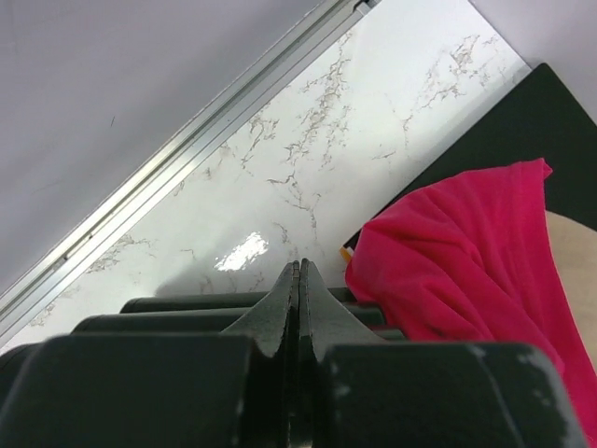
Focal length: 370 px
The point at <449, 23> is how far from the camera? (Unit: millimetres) Approx. 327 mm
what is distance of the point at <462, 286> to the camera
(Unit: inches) Approx. 9.0 in
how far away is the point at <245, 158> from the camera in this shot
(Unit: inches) Approx. 12.9 in
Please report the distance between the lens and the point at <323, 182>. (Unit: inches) Approx. 12.9 in
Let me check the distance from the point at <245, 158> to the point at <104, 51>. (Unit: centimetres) Approx. 13.7 cm
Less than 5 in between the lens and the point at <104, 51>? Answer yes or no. No
